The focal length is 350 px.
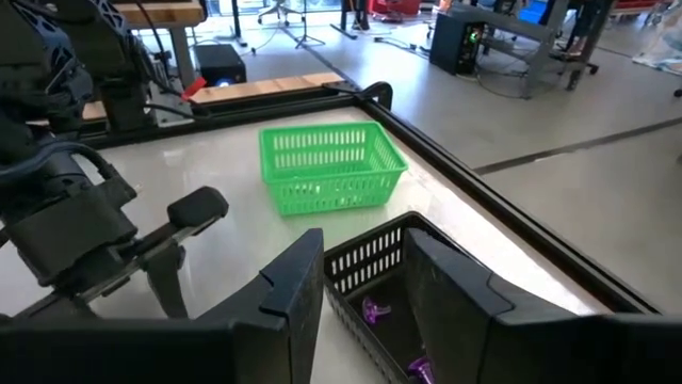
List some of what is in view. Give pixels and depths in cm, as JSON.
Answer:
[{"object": "black basket", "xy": [373, 267], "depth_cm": 30.3}]

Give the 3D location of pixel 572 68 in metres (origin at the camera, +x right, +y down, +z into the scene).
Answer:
(2.056, -1.057, 3.009)

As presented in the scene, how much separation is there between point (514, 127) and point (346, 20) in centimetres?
294.5

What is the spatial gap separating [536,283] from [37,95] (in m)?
0.419

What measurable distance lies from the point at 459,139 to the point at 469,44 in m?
1.372

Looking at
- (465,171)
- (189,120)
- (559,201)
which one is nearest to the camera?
(465,171)

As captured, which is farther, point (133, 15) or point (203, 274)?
point (133, 15)

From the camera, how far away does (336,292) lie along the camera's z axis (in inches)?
9.60

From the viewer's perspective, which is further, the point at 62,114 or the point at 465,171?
the point at 465,171

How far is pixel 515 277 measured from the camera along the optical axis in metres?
0.323

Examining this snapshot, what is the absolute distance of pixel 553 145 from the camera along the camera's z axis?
2292 mm

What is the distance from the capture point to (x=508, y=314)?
0.195ft

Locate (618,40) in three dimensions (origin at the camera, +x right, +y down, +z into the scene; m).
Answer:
(3.473, -1.849, 4.246)

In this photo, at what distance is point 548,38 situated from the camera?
2.686 metres

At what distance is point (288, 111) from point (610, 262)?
1.611 meters

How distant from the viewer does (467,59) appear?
3.261m

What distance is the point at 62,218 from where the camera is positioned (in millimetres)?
183

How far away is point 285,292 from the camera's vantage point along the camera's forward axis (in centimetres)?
6.7
